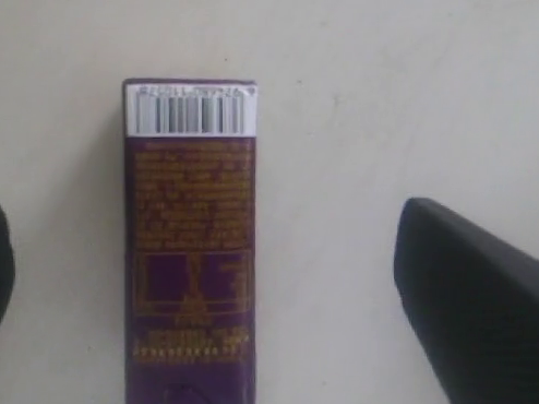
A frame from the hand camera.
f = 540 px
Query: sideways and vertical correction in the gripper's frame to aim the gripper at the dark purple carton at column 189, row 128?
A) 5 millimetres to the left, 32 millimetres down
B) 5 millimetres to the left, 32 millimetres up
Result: B
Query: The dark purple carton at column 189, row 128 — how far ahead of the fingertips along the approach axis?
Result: 14 millimetres
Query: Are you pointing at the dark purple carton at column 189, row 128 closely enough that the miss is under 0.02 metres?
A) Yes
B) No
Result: B
